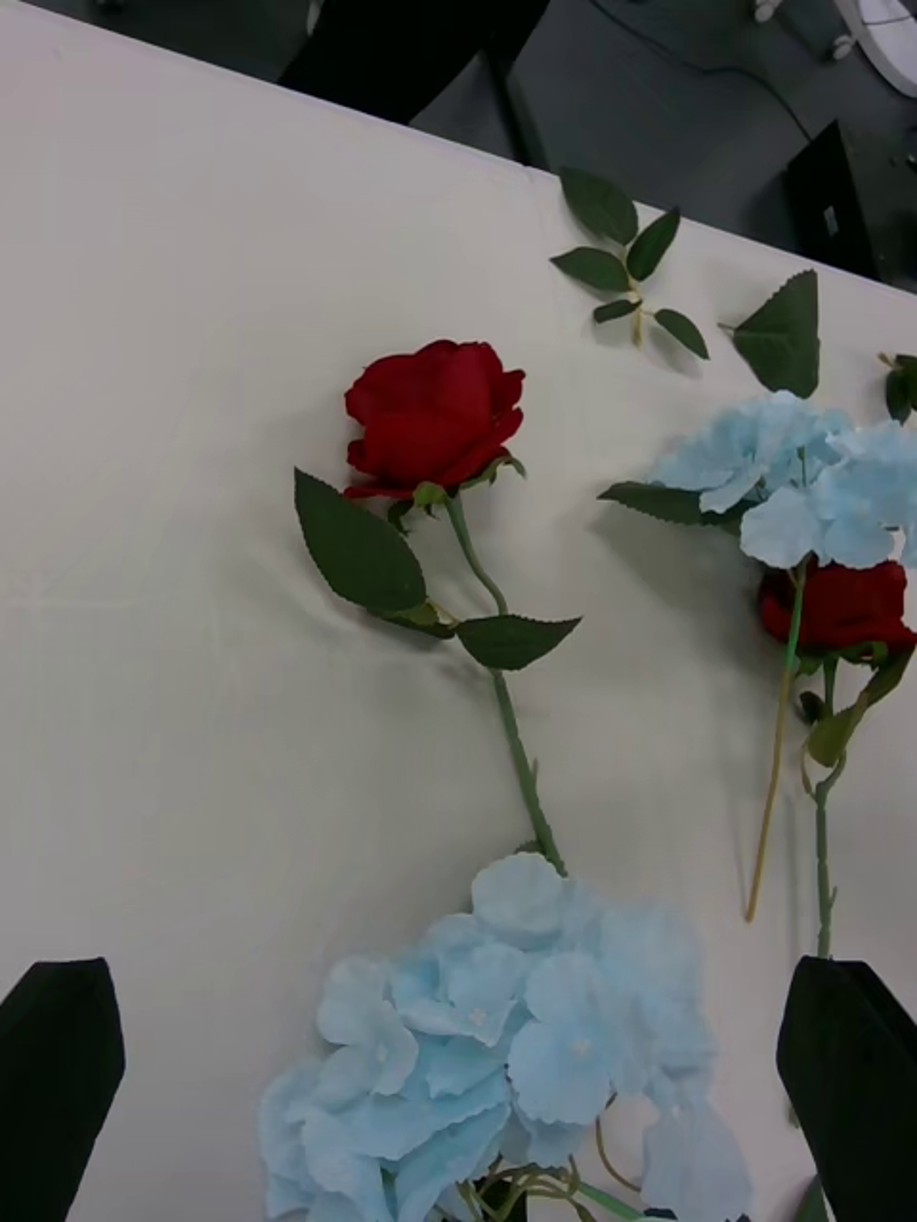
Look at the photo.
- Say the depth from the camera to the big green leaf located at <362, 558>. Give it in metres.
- Maybe 0.311m.
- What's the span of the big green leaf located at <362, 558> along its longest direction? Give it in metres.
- close to 0.062m
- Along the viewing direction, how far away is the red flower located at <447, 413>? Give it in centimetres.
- I'd estimate 30.5cm.
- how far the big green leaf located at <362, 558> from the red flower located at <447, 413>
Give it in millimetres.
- Estimated: 69mm.
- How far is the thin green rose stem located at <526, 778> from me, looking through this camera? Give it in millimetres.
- Looks like 350mm.
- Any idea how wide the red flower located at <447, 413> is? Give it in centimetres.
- Probably around 7.2cm.
